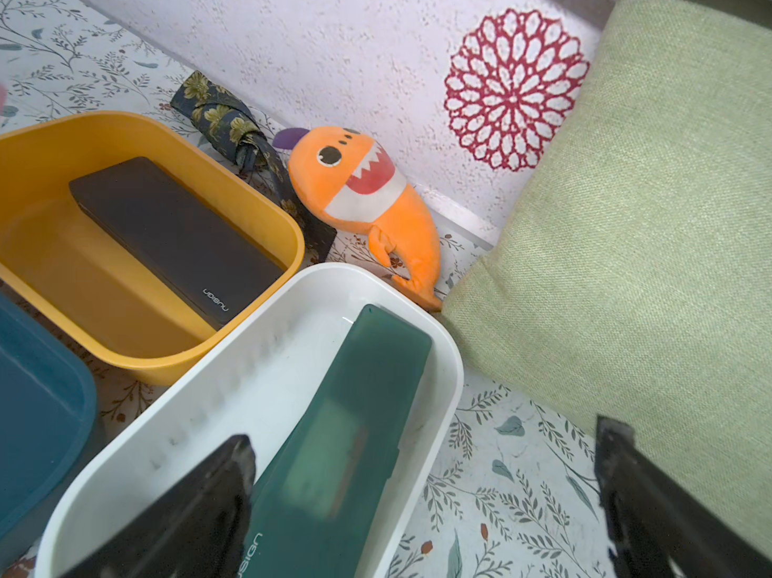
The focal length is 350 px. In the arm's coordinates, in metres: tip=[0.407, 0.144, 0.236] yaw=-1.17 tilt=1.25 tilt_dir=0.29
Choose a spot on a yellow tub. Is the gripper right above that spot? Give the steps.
Yellow tub: pixel (9, 212)
Spot straight below the gripper: (337, 546)
Error right in the picture ≈ -0.309 m
Error up in the picture ≈ 0.197 m
Picture right, in the arm's axes = (cos(yaw), sin(yaw)) = (cos(-1.17), sin(-1.17)) = (0.390, -0.921)
Picture up, in the arm's axes = (-sin(yaw), cos(yaw)) = (0.921, 0.390)
Move = error right × picture right + error up × picture up = -0.309 × (0.390, -0.921) + 0.197 × (0.921, 0.390) = (0.061, 0.361) m
Goal = tip + move = (0.407, 0.144) + (0.061, 0.361) = (0.468, 0.505) m
Length of the move = √(0.061² + 0.361²) = 0.366 m
Lined up (within 0.02 m)? 0.366 ≥ 0.02, so no
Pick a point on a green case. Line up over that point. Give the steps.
Green case: pixel (319, 489)
Spot straight below the gripper: (337, 546)
Error right in the picture ≈ -0.018 m
Error up in the picture ≈ 0.027 m
Picture right, in the arm's axes = (cos(yaw), sin(yaw)) = (cos(-1.17), sin(-1.17)) = (0.390, -0.921)
Picture up, in the arm's axes = (-sin(yaw), cos(yaw)) = (0.921, 0.390)
Move = error right × picture right + error up × picture up = -0.018 × (0.390, -0.921) + 0.027 × (0.921, 0.390) = (0.018, 0.027) m
Goal = tip + move = (0.407, 0.144) + (0.018, 0.027) = (0.425, 0.171) m
Length of the move = √(0.018² + 0.027²) = 0.032 m
Already lined up (within 0.02 m)? 0.032 ≥ 0.02, so no
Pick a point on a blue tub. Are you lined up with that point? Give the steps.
Blue tub: pixel (13, 431)
Spot straight below the gripper: (337, 546)
Error right in the picture ≈ -0.213 m
Error up in the picture ≈ 0.050 m
Picture right, in the arm's axes = (cos(yaw), sin(yaw)) = (cos(-1.17), sin(-1.17)) = (0.390, -0.921)
Picture up, in the arm's axes = (-sin(yaw), cos(yaw)) = (0.921, 0.390)
Move = error right × picture right + error up × picture up = -0.213 × (0.390, -0.921) + 0.050 × (0.921, 0.390) = (-0.037, 0.216) m
Goal = tip + move = (0.407, 0.144) + (-0.037, 0.216) = (0.370, 0.360) m
Length of the move = √((-0.037)² + 0.216²) = 0.219 m
Lined up (within 0.02 m)? 0.219 ≥ 0.02, so no
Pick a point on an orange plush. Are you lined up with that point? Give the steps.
Orange plush: pixel (350, 184)
Spot straight below the gripper: (337, 546)
Error right in the picture ≈ -0.042 m, ignoring height (the point only appears right of the landing spot because of the viewpoint)
Error up in the picture ≈ 0.272 m
Picture right, in the arm's axes = (cos(yaw), sin(yaw)) = (cos(-1.17), sin(-1.17)) = (0.390, -0.921)
Picture up, in the arm's axes = (-sin(yaw), cos(yaw)) = (0.921, 0.390)
Move = error right × picture right + error up × picture up = -0.042 × (0.390, -0.921) + 0.272 × (0.921, 0.390) = (0.234, 0.145) m
Goal = tip + move = (0.407, 0.144) + (0.234, 0.145) = (0.641, 0.289) m
Length of the move = √(0.234² + 0.145²) = 0.275 m
Lined up (within 0.02 m)? 0.275 ≥ 0.02, so no
